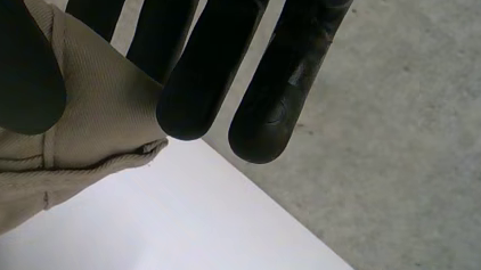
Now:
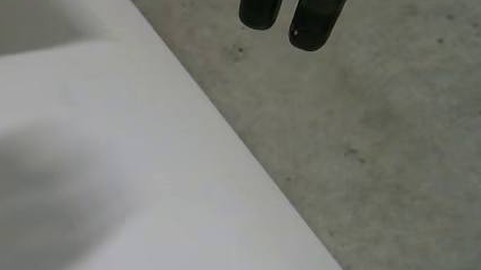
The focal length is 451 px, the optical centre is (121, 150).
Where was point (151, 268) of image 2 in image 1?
out of view
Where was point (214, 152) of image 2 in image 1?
[171, 154]
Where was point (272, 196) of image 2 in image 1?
[236, 182]
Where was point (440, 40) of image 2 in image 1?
[354, 9]
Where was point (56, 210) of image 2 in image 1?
[16, 252]
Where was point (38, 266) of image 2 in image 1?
out of view
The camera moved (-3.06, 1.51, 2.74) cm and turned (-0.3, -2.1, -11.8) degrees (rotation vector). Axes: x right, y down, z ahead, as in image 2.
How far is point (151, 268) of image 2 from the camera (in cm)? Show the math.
Same point in image 1: out of view, so can't triangulate
Depth ≈ 29.8 cm
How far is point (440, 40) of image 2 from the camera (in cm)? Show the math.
Same point in image 1: (354, 9)
Lens distortion: too large to triangulate
Depth ≈ 52.6 cm
